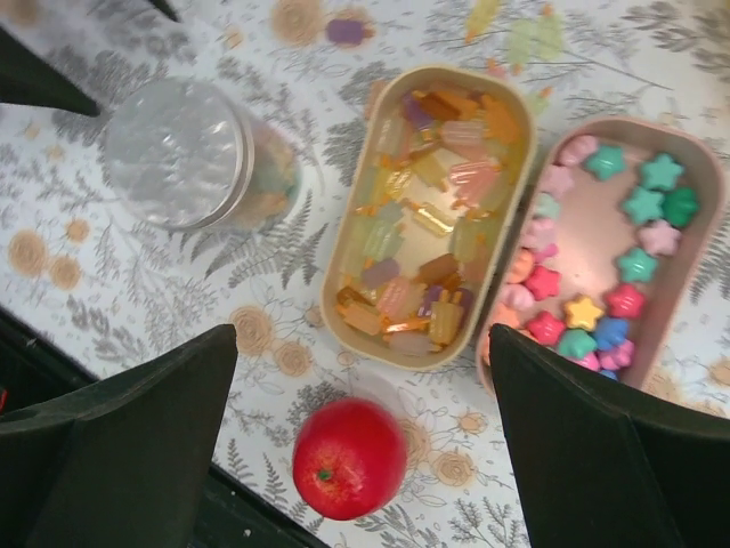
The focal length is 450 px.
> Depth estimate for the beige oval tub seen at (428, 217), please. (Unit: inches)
12 inches
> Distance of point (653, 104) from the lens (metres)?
0.29 metres
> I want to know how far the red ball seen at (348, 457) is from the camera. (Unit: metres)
0.28 metres
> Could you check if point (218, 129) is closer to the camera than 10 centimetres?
no
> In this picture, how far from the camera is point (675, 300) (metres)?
0.26 metres
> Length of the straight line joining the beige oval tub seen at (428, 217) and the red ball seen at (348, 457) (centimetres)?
17 centimetres
